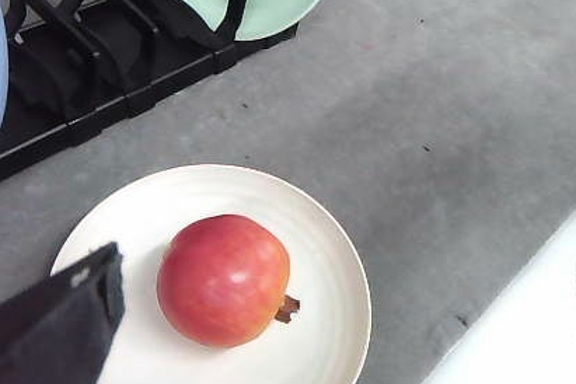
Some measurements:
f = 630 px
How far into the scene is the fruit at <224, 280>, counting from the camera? I'd estimate 37.7 centimetres.
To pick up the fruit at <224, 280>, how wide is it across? That'd be about 8.0 centimetres.
